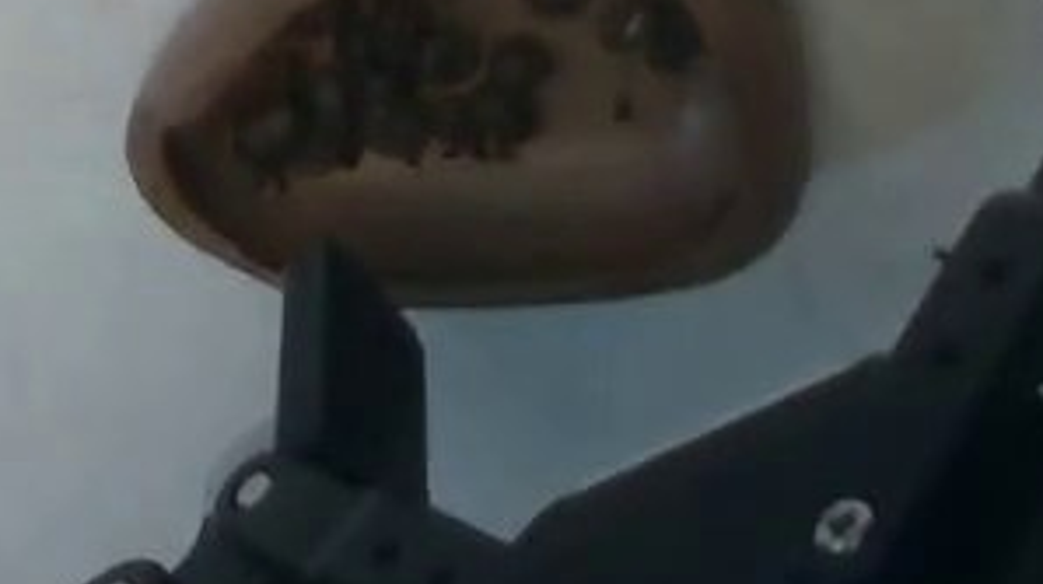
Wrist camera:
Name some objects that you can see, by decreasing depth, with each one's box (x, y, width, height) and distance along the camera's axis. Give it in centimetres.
1. coffee bean: [234, 101, 70, 84]; 30.7 cm
2. coffee bean: [368, 101, 62, 67]; 30.6 cm
3. coffee bean: [298, 70, 66, 101]; 30.4 cm
4. coffee bean: [434, 101, 49, 60]; 30.3 cm
5. coffee bean: [476, 87, 66, 74]; 30.1 cm
6. coffee bean: [420, 24, 63, 70]; 29.6 cm
7. coffee bean: [486, 35, 70, 63]; 29.2 cm

